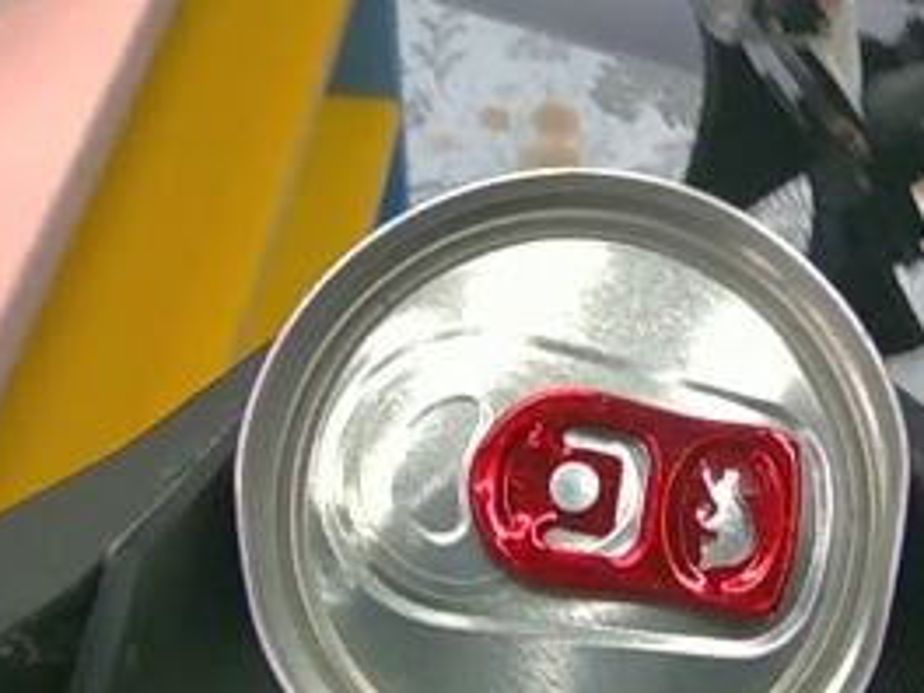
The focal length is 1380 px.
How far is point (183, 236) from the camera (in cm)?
43.4
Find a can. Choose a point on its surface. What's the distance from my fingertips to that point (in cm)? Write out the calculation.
Where the fingertips would meet: pixel (561, 375), depth ≈ 14.9 cm
Can: pixel (575, 467), depth ≈ 10.4 cm
Forward = object depth - fingertip depth = 10.4 - 14.9 = -4.5 cm
Right of the fingertips ≈ 0.1 cm
Down from the fingertips ≈ 0.2 cm
Distance = √(forward² + right² + down²) = √((-4.5)² + 0.1² + 0.2²) = 4.5 cm
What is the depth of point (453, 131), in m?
0.861
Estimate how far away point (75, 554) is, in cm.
8.7
